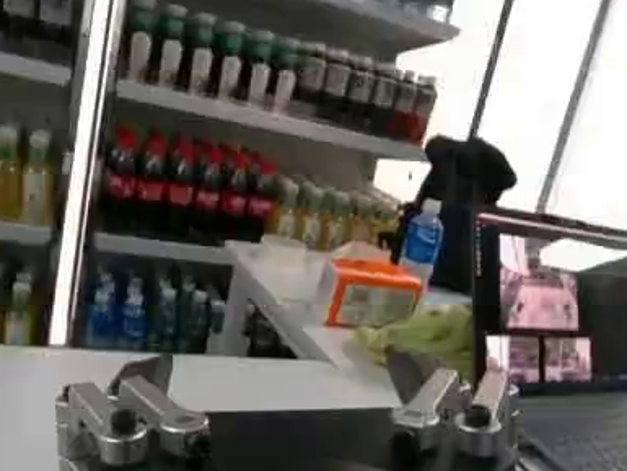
Which has the lower depth value, pixel 536,163 or pixel 103,198?
Answer: The closer one is pixel 103,198.
Which has the lower depth value, pixel 33,92 or pixel 140,30?
Answer: The closer one is pixel 140,30.
Which has the lower depth value, pixel 605,442 or pixel 556,331?
Answer: The closer one is pixel 605,442.
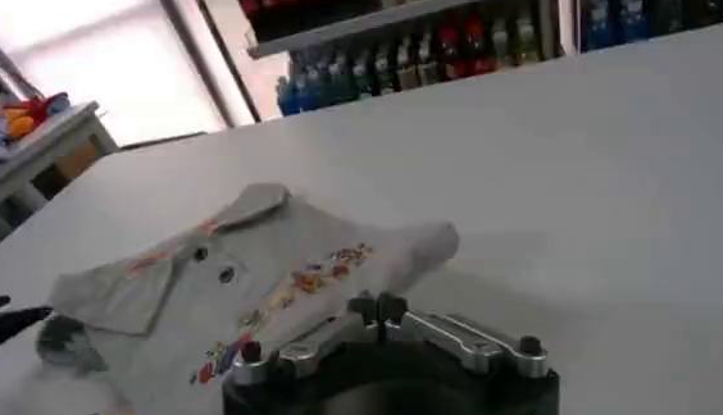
Which has the lower depth value, pixel 169,133 or pixel 587,194?
Answer: The closer one is pixel 587,194.
Which has the lower depth value, pixel 436,308 or pixel 335,218?
Answer: The closer one is pixel 436,308.
Which has the lower depth value, pixel 19,31 or pixel 580,345?
Answer: The closer one is pixel 580,345.
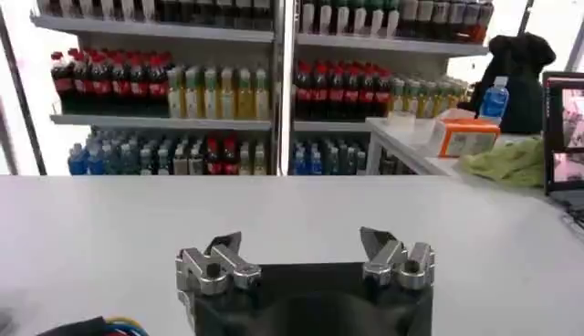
Which has the lower depth value, pixel 158,184 or pixel 526,132?
Answer: The closer one is pixel 158,184.
Which has the lower depth value, pixel 23,204 or pixel 510,307?
Answer: The closer one is pixel 510,307.
Which has the lower depth value, pixel 189,133 or pixel 286,23?
Answer: The closer one is pixel 286,23.
